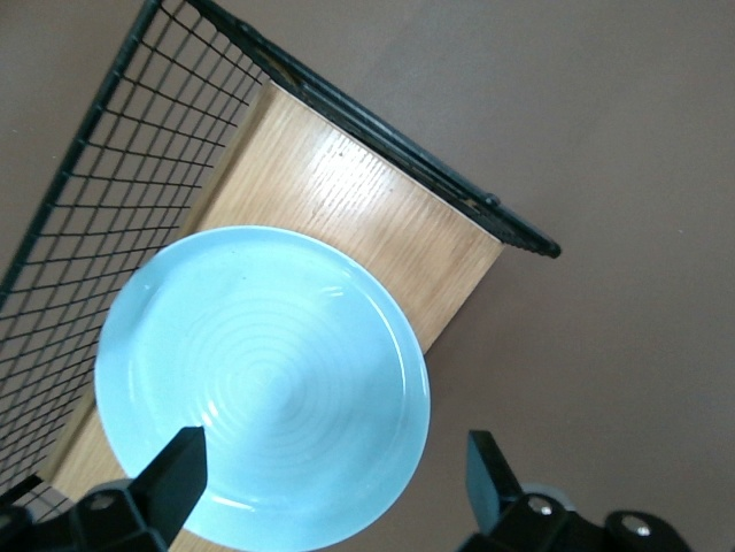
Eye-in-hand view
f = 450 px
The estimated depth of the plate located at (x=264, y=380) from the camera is 25.6 cm.
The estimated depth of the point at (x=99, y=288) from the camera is 44.2 cm.
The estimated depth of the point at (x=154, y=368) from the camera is 25.8 cm.
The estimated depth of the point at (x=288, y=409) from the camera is 25.8 cm.
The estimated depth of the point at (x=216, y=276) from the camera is 24.5 cm.
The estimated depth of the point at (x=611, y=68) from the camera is 35.8 cm.
